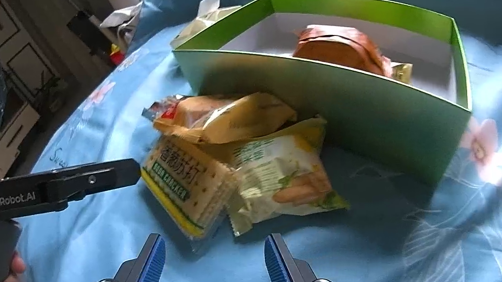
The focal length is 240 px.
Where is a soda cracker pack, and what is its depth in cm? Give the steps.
Pixel: (186, 186)
Endpoints: (167, 213), (205, 153)
Span in pixels = √((205 - 167)² + (213 - 153)²) = 71 px
Physical span ≈ 5.2 cm
Distance = focal length · physical span / span in pixels = 240 · 5.2 / 71 = 17.6 cm
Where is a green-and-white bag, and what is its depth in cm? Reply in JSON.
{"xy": [280, 175], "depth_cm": 14.8}
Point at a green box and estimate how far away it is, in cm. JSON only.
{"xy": [368, 112], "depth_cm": 12.8}
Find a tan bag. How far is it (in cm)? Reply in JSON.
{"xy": [229, 117], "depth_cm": 15.7}
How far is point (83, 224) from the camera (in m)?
0.22
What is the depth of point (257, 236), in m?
0.16
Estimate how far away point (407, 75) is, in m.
0.15
